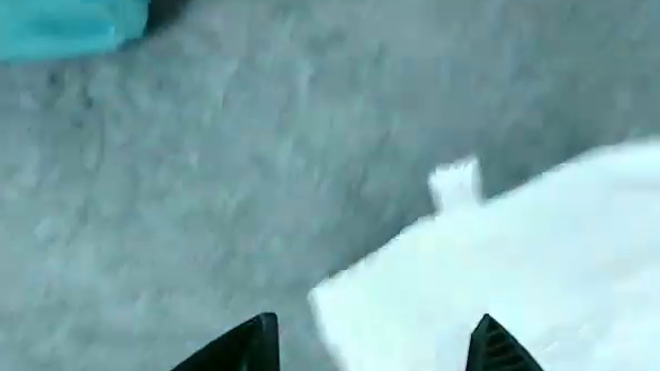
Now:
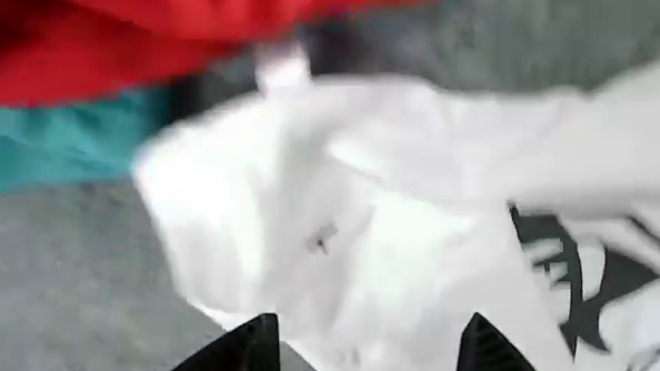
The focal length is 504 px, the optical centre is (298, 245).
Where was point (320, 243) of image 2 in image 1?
moved
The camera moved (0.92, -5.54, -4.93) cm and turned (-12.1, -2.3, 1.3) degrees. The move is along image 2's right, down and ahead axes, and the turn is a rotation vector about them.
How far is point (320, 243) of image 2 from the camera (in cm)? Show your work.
In image 1: it moved, so can't triangulate
Depth ≈ 20.5 cm
